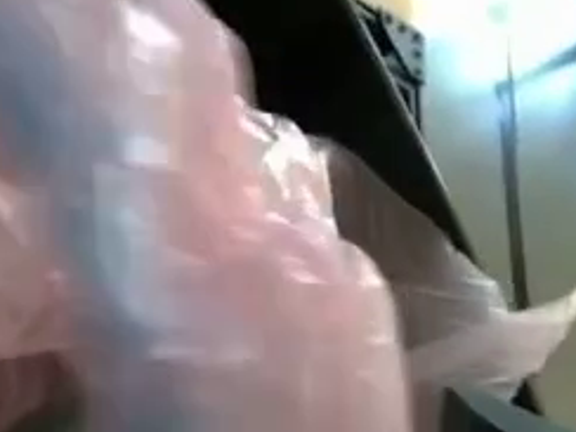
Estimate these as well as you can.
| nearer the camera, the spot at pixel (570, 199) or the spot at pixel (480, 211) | The spot at pixel (480, 211) |
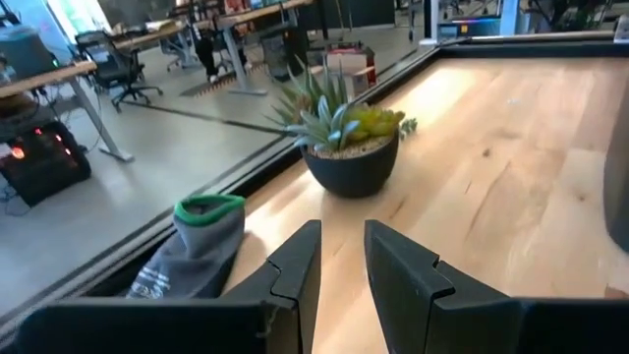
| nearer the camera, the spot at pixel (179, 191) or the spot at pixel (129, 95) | The spot at pixel (179, 191) |
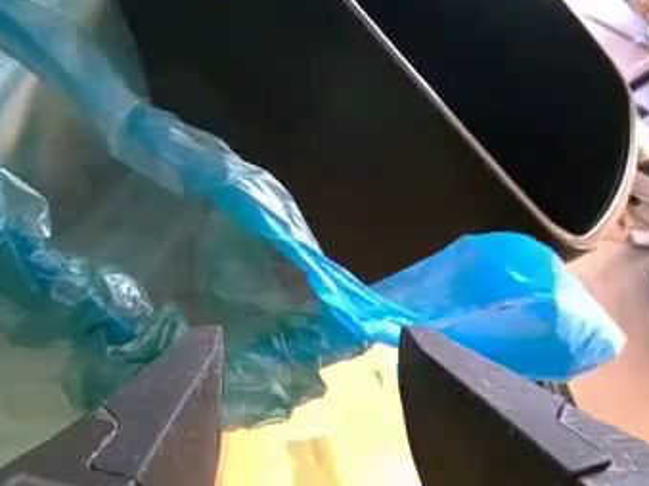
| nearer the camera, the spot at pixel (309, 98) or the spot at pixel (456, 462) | The spot at pixel (456, 462) |
